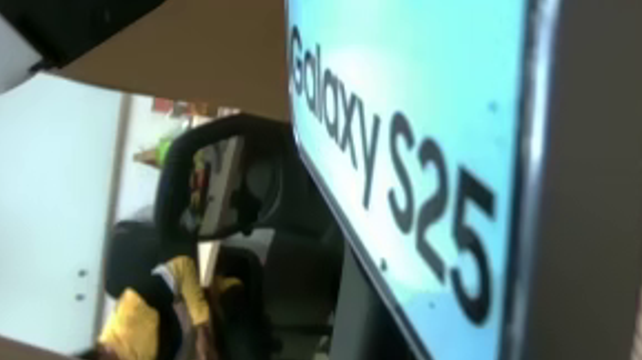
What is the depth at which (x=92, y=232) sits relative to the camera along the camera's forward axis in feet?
7.574

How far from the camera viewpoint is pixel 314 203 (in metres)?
1.933

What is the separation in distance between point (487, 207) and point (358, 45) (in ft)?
0.087

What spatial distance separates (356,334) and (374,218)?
0.074ft

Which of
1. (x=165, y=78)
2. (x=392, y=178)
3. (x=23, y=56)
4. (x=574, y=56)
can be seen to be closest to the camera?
(x=574, y=56)

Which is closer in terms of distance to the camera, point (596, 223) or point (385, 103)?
point (596, 223)

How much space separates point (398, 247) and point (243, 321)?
2.259 m

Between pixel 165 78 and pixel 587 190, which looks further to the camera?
pixel 165 78

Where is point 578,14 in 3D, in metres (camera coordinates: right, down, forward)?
(0.012, -0.008, 0.032)

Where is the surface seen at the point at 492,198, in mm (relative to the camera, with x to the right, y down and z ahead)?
(9, 1, 38)

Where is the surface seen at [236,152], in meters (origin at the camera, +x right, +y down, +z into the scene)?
(-0.225, -0.074, 1.958)

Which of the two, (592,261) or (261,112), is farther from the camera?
(261,112)

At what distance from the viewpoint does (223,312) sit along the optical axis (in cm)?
225.2

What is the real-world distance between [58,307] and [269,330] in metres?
0.688

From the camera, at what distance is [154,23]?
30.63 inches

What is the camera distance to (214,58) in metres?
0.814

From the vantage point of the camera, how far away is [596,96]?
3.3 cm

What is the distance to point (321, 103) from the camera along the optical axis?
0.249 feet

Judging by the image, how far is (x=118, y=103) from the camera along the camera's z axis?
2.218 m

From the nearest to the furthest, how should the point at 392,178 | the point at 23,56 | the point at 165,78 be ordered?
the point at 392,178
the point at 23,56
the point at 165,78

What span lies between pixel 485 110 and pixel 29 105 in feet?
7.529

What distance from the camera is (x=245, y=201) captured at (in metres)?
2.002
